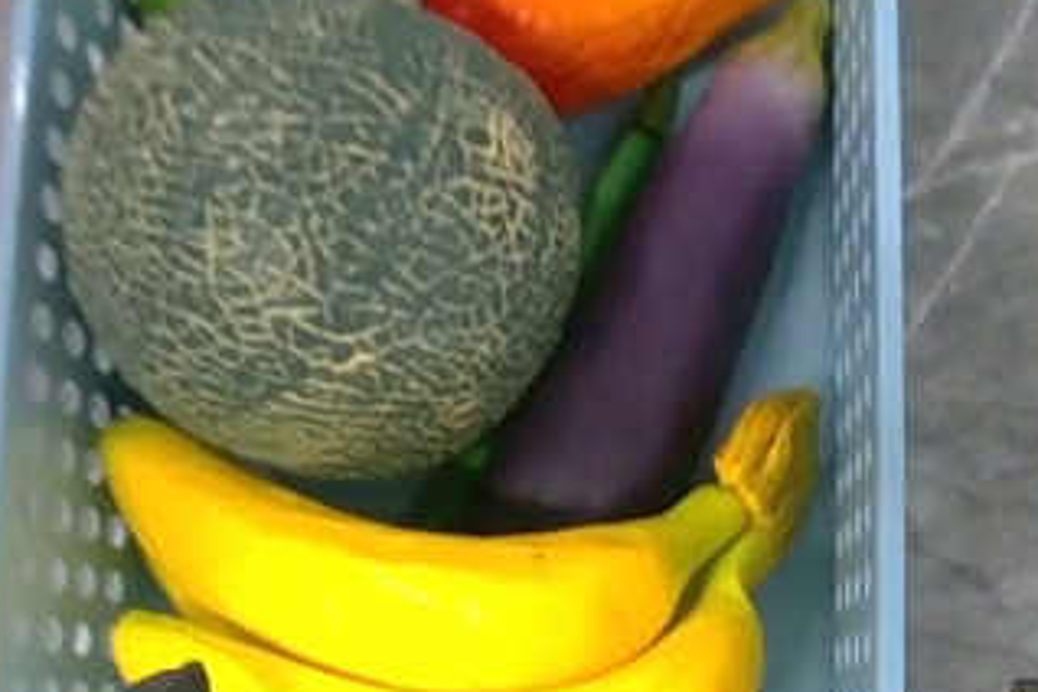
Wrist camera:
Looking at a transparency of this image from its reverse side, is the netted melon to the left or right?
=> right
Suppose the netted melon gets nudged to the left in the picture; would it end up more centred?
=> no
